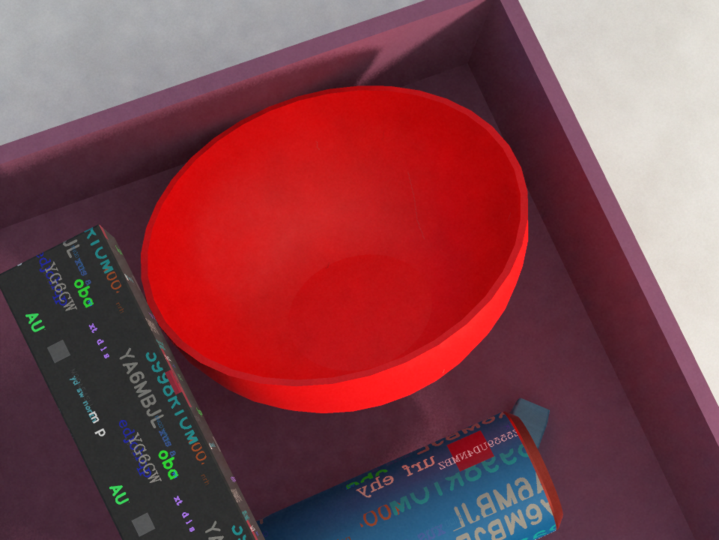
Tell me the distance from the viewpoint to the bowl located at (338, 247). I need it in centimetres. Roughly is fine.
66cm
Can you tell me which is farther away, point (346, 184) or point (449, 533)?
point (346, 184)
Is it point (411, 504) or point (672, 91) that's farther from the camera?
point (672, 91)
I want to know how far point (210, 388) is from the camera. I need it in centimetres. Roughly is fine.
64cm
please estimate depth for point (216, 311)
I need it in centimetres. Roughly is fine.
63cm
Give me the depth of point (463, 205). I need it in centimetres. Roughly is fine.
64cm
